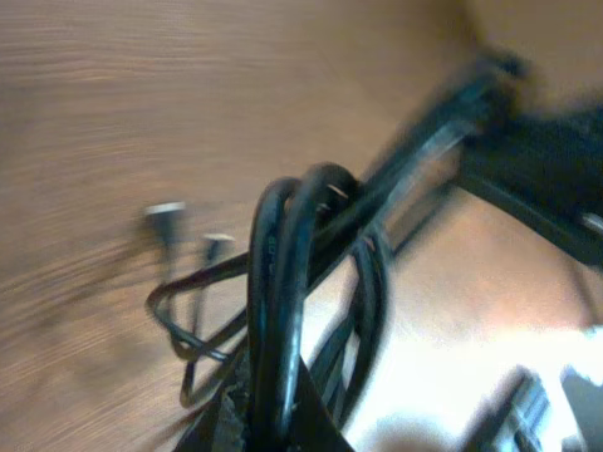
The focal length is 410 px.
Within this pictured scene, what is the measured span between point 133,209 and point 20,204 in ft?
0.24

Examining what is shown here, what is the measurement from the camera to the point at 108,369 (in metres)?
0.27

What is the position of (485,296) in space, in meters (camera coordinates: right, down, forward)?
(0.258, 0.100, 0.590)

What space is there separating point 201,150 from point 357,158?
7.94 inches

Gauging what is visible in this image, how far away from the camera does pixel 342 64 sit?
511 mm

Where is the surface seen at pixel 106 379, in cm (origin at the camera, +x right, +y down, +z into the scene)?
(-13.0, 10.3, 26.2)

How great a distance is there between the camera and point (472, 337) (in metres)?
0.55

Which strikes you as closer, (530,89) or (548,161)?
(548,161)

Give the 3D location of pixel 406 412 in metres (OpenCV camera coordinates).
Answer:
(0.110, 0.197, 0.435)

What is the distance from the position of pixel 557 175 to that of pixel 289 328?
5.52 inches

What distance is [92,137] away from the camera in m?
0.29

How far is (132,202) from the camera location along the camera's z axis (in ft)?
0.99

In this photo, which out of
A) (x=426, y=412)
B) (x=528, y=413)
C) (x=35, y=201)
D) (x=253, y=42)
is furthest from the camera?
(x=528, y=413)

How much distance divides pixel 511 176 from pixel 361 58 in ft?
1.37

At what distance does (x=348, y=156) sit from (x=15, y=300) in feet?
1.16

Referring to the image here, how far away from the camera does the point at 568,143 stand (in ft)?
0.53

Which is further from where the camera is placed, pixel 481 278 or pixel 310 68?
pixel 481 278

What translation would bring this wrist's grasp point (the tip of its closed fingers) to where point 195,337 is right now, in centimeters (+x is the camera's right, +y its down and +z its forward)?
(-7.5, 5.2, 21.4)

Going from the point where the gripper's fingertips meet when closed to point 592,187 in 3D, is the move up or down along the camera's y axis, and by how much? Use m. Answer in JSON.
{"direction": "up", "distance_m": 0.048}

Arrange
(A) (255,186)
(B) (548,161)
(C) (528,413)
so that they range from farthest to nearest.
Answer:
1. (C) (528,413)
2. (A) (255,186)
3. (B) (548,161)

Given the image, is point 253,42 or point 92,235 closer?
point 92,235

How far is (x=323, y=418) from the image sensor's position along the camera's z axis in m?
0.06

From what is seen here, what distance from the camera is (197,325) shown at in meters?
0.31

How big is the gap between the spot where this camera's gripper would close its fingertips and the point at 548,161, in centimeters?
13.7

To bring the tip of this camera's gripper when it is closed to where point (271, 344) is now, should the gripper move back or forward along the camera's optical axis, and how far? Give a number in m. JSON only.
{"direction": "back", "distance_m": 0.020}

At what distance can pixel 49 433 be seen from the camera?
235 mm

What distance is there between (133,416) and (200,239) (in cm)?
13.8
